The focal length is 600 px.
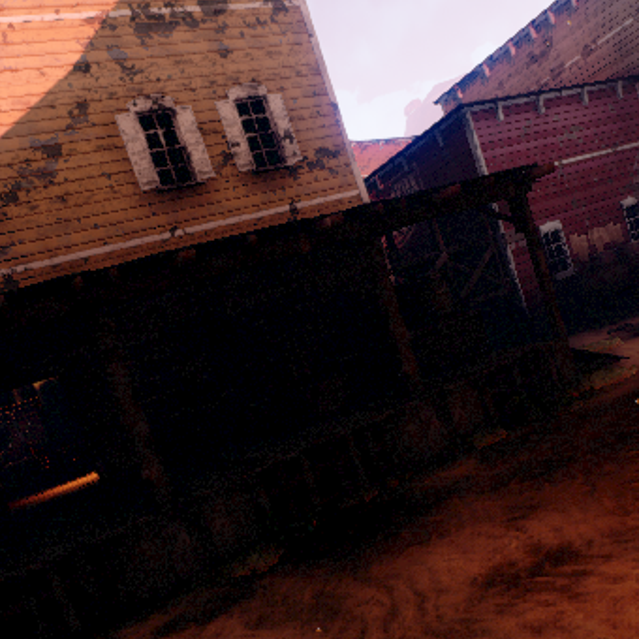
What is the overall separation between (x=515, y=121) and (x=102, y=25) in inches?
484

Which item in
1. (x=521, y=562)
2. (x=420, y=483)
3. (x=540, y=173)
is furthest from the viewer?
(x=540, y=173)

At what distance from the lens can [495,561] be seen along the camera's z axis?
4713 mm

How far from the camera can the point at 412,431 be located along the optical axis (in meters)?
8.55

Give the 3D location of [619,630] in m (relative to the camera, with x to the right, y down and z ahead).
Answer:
(1.78, 1.85, 3.32)

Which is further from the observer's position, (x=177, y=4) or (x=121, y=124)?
(x=177, y=4)

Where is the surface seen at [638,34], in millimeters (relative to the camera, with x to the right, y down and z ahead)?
(10750, -9281, 22660)

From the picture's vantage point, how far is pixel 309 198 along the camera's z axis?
13.2 metres

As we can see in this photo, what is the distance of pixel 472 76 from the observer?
28883 mm

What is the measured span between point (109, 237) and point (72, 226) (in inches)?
25.0

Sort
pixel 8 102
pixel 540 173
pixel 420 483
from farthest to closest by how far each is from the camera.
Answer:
pixel 8 102 → pixel 540 173 → pixel 420 483

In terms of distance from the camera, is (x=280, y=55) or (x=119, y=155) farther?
(x=280, y=55)

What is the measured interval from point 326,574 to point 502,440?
3975 millimetres

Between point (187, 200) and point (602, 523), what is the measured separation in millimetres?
9398

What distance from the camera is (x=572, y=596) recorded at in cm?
389

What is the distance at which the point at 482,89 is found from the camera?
2863 cm

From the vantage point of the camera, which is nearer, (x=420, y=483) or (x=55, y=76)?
(x=420, y=483)

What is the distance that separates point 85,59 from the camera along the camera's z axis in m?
11.6

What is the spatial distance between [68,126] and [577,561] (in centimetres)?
1060

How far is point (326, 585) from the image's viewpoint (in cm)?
538

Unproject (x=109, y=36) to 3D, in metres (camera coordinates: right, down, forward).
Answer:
(-3.79, -4.92, 11.87)

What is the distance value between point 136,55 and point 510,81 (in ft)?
64.3

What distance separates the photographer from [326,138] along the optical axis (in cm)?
1365
